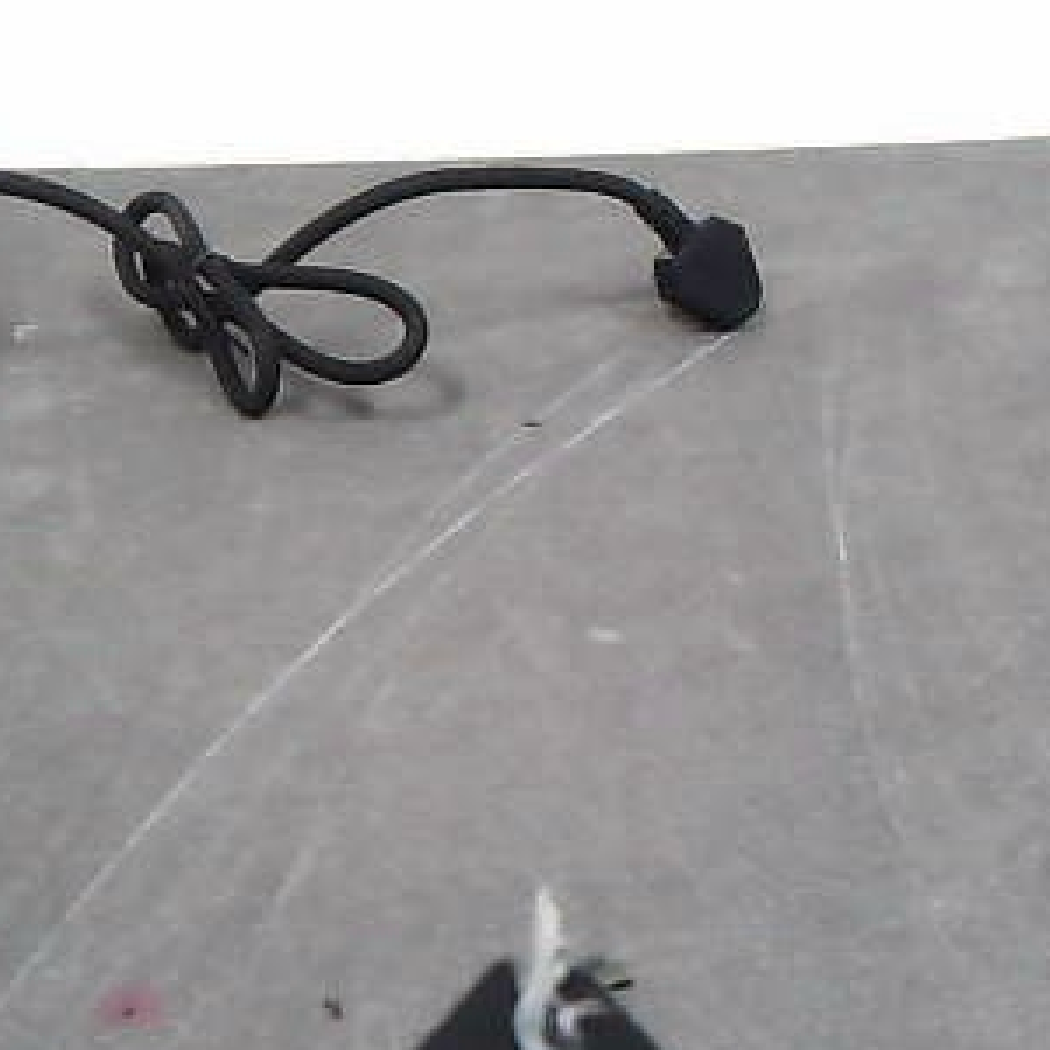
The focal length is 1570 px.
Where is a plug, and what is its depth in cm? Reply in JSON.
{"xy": [712, 281], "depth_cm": 53.8}
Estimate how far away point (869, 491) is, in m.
0.45
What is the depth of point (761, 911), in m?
0.30
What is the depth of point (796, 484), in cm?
45.3
